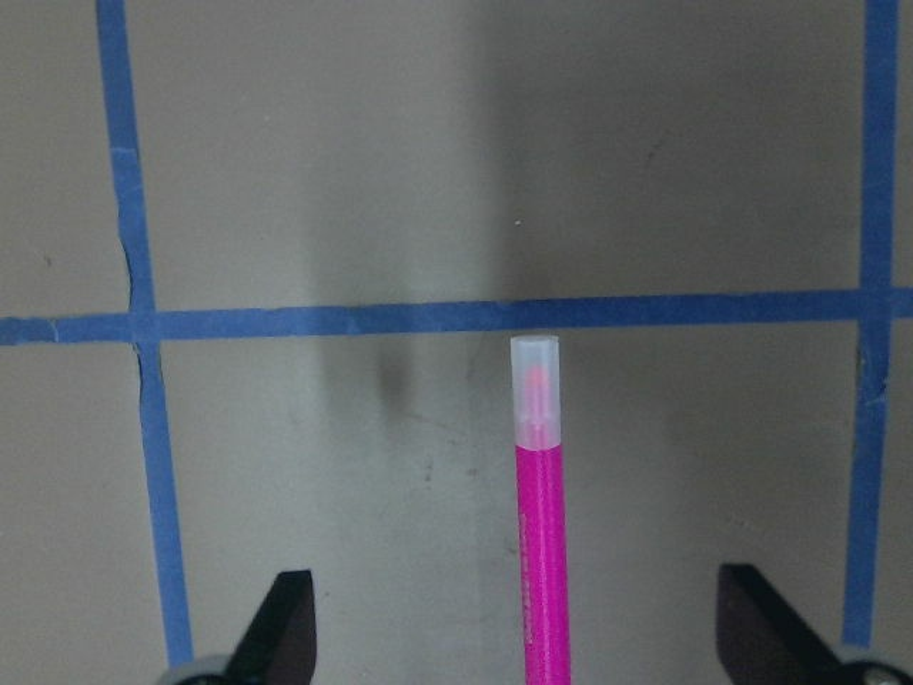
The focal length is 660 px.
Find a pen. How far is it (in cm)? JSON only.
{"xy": [534, 353], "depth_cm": 20.1}
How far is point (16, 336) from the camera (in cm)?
22.0
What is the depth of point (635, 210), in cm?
20.1
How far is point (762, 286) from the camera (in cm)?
20.2
